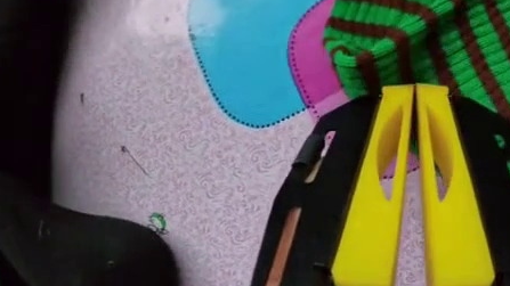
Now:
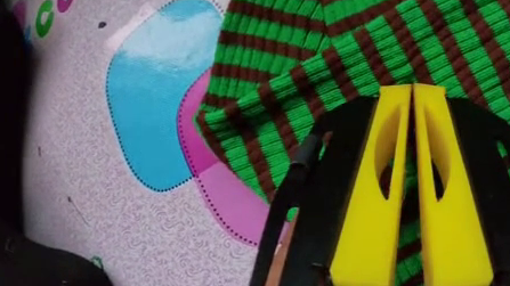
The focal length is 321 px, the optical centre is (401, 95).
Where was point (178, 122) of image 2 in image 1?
[290, 48]
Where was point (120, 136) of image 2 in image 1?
[206, 68]
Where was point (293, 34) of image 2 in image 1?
out of view
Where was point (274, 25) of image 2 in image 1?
out of view
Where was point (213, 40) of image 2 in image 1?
out of view
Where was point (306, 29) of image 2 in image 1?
out of view
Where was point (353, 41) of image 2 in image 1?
out of view
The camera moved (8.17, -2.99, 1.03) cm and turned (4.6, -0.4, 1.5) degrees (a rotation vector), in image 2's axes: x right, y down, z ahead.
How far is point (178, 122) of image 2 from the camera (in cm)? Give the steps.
In image 1: (290, 48)
Lens distortion: too large to triangulate
Estimated depth ≈ 18.7 cm
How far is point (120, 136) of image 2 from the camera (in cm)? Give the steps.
In image 1: (206, 68)
Lens distortion: too large to triangulate
Estimated depth ≈ 18.8 cm
